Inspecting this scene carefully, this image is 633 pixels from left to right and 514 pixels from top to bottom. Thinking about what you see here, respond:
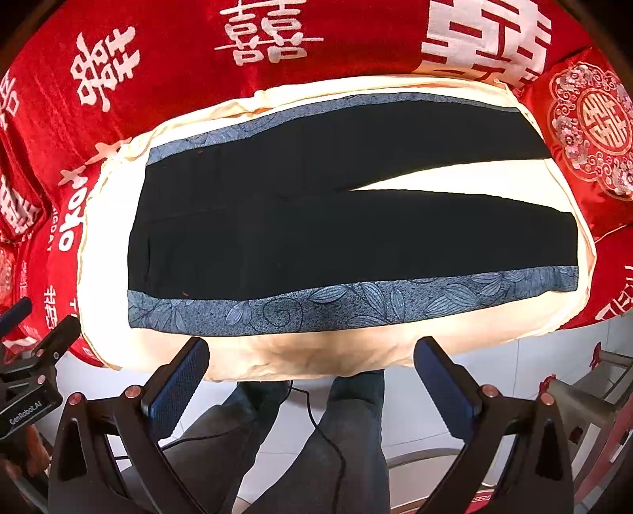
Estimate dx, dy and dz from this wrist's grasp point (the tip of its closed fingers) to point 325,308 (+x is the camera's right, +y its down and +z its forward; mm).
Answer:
(17, 14, 167)

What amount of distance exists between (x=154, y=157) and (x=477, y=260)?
0.58 metres

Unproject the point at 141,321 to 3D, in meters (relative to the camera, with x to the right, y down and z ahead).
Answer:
(-0.277, 0.087, 0.325)

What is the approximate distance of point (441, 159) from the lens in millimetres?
300

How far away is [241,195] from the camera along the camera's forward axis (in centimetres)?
33.7

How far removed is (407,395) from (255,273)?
0.77 metres

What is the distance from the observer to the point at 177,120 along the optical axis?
0.39 m

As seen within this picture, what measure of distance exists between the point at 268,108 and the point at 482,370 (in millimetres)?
1092

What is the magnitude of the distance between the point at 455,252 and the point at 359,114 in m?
0.26

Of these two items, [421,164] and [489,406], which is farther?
[421,164]

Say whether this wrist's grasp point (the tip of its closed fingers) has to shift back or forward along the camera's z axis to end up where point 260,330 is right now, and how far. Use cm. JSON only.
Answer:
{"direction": "forward", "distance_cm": 17.8}

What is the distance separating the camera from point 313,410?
79.9 cm

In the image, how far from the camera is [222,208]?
336 mm

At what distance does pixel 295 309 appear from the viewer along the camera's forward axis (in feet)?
0.98

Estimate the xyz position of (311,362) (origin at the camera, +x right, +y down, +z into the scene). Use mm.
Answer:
(1, 134, 327)

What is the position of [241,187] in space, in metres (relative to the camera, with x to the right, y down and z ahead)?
(-0.102, -0.120, 0.340)

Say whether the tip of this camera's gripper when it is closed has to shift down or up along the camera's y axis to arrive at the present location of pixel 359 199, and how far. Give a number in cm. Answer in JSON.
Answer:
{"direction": "up", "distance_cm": 12.5}

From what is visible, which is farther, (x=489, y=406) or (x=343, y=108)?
(x=343, y=108)

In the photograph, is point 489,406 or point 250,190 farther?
point 250,190

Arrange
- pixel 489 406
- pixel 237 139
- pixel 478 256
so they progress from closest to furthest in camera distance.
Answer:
pixel 489 406
pixel 478 256
pixel 237 139

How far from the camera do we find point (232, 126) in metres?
0.38

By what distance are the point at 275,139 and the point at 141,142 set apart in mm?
328

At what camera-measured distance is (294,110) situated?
357 mm

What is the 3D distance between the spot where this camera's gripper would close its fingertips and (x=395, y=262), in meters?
0.19

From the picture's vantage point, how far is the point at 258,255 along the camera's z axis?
0.31 metres

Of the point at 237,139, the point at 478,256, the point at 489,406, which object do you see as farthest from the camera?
the point at 237,139

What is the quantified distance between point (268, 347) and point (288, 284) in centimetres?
10.6
